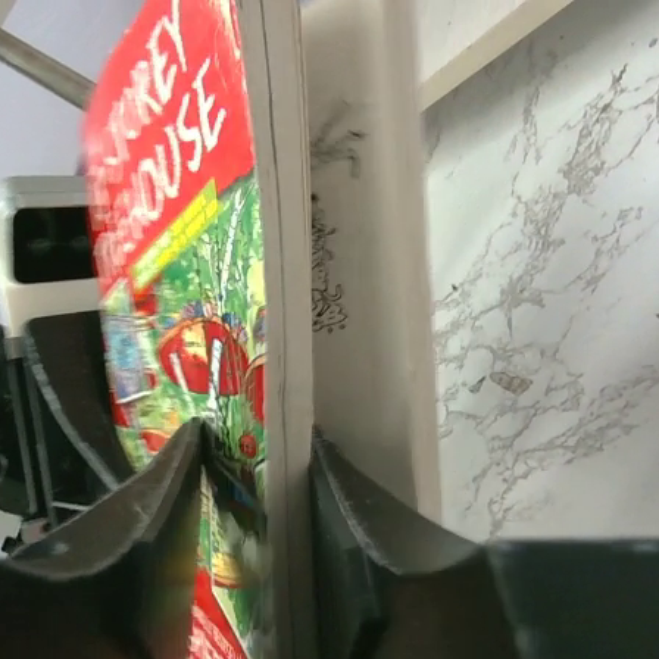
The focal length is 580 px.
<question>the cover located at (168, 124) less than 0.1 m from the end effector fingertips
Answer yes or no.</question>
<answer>yes</answer>
